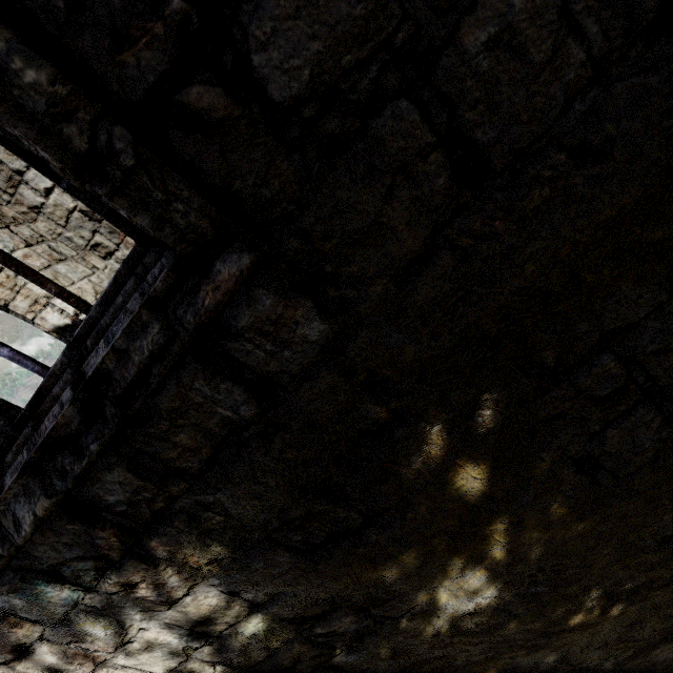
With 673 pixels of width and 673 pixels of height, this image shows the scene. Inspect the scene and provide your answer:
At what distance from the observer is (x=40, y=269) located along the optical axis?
5238mm

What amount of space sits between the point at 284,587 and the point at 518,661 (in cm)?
218

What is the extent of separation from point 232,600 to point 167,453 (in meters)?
1.14

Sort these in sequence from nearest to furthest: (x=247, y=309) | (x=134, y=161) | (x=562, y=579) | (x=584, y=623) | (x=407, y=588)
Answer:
(x=134, y=161) < (x=247, y=309) < (x=407, y=588) < (x=562, y=579) < (x=584, y=623)

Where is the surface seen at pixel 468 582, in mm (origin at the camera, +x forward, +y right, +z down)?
(2002, 785, 1461)

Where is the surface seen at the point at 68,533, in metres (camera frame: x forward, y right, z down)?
(1.52, -1.21, 0.89)

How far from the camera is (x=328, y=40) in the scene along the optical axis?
32.3 inches

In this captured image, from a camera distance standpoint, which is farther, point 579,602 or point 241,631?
point 579,602

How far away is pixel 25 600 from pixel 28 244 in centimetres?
578

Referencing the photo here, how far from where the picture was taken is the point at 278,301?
43.7 inches

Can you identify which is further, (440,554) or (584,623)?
(584,623)

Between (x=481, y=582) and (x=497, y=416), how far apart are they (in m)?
1.29

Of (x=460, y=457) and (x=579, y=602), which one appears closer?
(x=460, y=457)

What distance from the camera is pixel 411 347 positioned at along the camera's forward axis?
1.23 metres

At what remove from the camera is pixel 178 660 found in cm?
213

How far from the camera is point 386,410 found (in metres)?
1.35

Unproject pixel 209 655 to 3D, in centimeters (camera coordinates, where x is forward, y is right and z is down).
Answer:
(214, -81, 203)

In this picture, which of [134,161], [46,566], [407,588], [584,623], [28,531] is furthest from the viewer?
[584,623]

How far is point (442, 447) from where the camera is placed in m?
1.49

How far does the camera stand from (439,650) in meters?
2.38

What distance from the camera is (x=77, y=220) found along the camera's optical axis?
5.95 m

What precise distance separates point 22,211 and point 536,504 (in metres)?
8.20

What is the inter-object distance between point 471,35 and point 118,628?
306 centimetres
